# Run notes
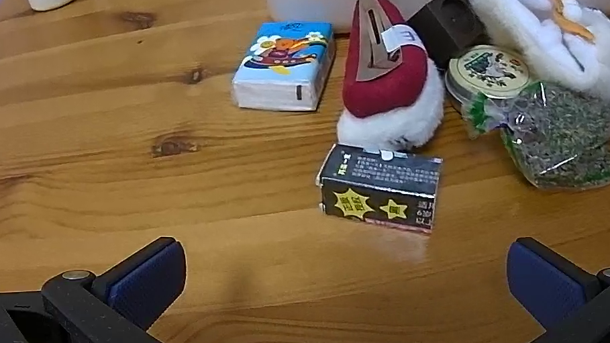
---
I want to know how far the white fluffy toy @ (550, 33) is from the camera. approximately 24.1 cm
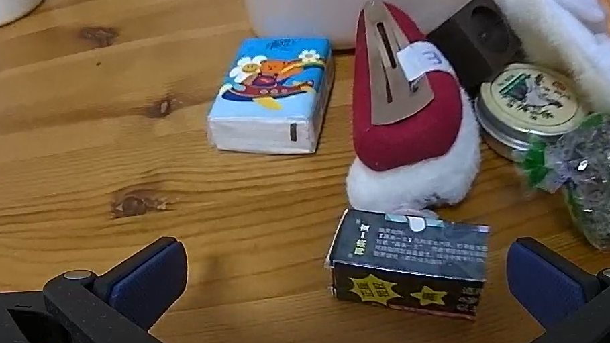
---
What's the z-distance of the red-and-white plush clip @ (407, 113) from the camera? approximately 17.2 cm
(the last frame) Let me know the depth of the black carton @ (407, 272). approximately 15.2 cm
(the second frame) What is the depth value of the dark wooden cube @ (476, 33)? approximately 21.9 cm
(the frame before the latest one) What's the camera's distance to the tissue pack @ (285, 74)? approximately 27.3 cm
